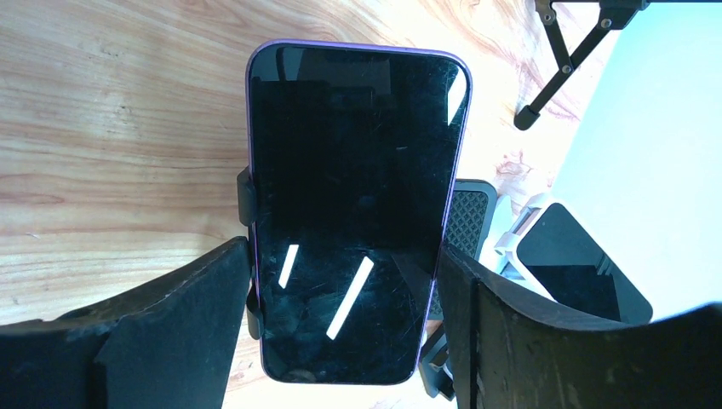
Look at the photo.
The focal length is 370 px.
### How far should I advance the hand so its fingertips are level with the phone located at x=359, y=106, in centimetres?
1.1 centimetres

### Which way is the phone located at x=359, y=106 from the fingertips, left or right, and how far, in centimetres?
0.7 centimetres to the right

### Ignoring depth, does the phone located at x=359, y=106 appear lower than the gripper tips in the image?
no

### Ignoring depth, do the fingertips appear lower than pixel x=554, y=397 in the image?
no

